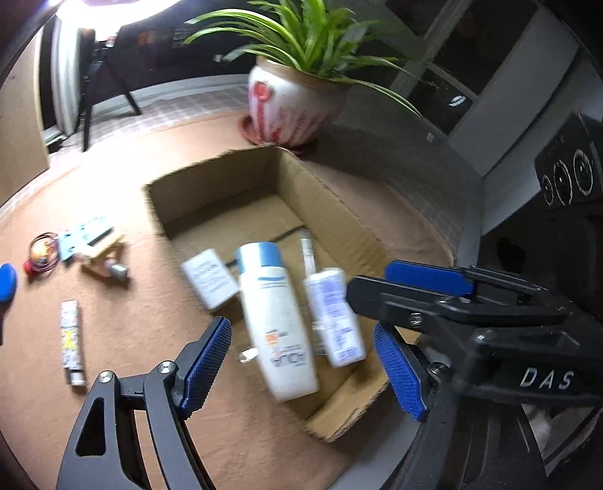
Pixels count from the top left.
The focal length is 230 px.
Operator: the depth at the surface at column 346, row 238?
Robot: approx. 262 millimeters
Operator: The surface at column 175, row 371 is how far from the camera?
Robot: approx. 69 millimeters
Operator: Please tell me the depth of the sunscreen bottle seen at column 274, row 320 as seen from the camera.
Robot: approx. 186 millimeters
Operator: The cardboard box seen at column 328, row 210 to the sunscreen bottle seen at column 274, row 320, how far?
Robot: approx. 142 millimeters
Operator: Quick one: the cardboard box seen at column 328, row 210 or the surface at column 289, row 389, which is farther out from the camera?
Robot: the cardboard box seen at column 328, row 210
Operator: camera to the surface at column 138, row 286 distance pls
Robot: approx. 189 millimeters
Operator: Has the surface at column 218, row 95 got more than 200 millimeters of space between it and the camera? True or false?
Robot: true
